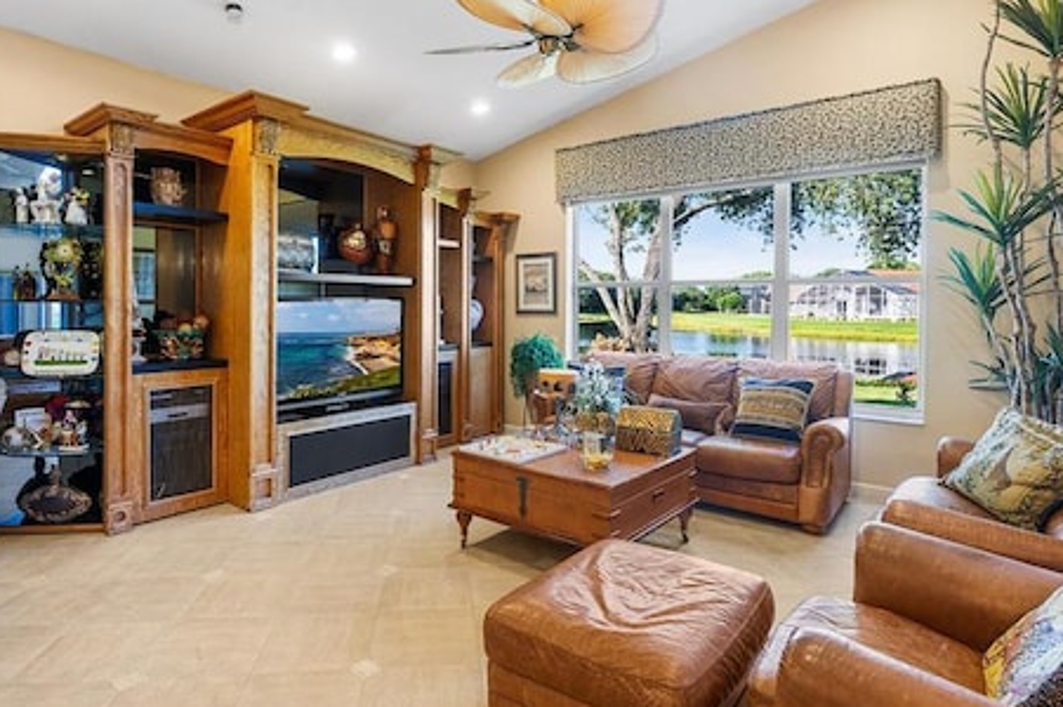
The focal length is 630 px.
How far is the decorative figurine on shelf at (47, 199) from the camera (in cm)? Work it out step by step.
Edge pixels: (50, 166), (45, 225)
True span: about 32.7 cm
Span in the image = sqrt((50 - 45)^2 + (225 - 166)^2) = 59 px
Distance from the camera = focal length * true span / span in the image = 630 * 32.7 / 59 = 349.2 cm
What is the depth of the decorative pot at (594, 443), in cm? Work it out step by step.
Edge pixels: (594, 411), (594, 469)
True span: about 28.5 cm
Span in the image = 469 - 411 = 58 px
Distance from the camera = focal length * true span / span in the image = 630 * 28.5 / 58 = 309.6 cm
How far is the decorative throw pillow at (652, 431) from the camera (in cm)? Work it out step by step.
Edge pixels: (616, 431), (681, 431)
True span: about 34.3 cm
Span in the image = 681 - 616 = 65 px
Distance from the camera = focal length * true span / span in the image = 630 * 34.3 / 65 = 332.4 cm
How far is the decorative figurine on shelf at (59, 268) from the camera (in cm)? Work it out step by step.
Edge pixels: (61, 237), (61, 300)
True span: about 35.1 cm
Span in the image = 300 - 237 = 63 px
Distance from the camera = focal length * true span / span in the image = 630 * 35.1 / 63 = 351.0 cm
